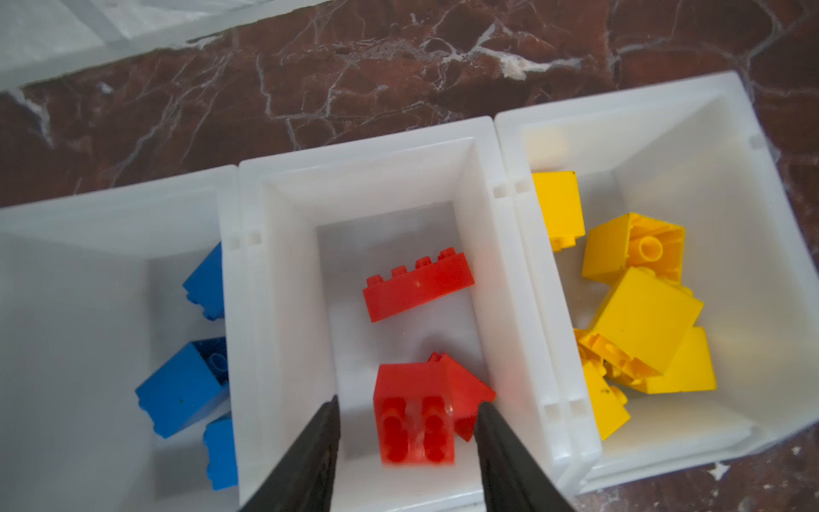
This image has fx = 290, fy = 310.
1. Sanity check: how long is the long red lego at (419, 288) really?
approx. 6.3 cm
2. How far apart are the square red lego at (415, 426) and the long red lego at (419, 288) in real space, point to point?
approx. 7.1 cm
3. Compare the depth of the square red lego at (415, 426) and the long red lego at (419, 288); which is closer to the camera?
the square red lego
